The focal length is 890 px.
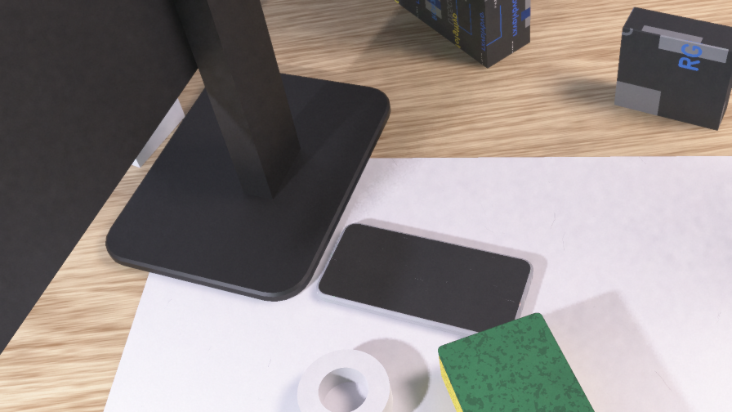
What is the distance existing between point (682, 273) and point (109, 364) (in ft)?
1.304

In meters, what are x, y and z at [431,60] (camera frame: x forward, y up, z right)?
(0.773, 0.127, 0.057)

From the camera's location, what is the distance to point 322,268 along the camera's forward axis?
64.3 cm

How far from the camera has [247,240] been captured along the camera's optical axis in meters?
0.656

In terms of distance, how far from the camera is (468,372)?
53.5 centimetres

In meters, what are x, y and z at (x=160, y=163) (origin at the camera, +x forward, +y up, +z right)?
(0.721, 0.035, -0.167)

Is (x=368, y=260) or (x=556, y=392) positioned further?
(x=368, y=260)

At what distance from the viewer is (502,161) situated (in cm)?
68.6

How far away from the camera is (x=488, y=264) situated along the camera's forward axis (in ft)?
2.018

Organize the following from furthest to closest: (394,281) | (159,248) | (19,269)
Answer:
(159,248)
(394,281)
(19,269)

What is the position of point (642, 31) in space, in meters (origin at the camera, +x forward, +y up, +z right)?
(0.644, 0.127, 0.201)

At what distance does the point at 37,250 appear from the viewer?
475mm

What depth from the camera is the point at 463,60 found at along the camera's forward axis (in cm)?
76.8

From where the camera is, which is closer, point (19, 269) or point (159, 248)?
point (19, 269)

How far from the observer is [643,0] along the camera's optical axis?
787 millimetres

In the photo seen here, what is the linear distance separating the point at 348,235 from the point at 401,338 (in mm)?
93

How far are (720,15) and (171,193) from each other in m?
0.487

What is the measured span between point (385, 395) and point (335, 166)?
209mm

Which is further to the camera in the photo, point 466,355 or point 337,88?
point 337,88

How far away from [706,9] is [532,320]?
0.377m

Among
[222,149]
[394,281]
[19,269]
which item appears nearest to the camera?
[19,269]

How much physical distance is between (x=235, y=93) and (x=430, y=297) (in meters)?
0.191

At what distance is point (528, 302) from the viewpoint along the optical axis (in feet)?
1.971
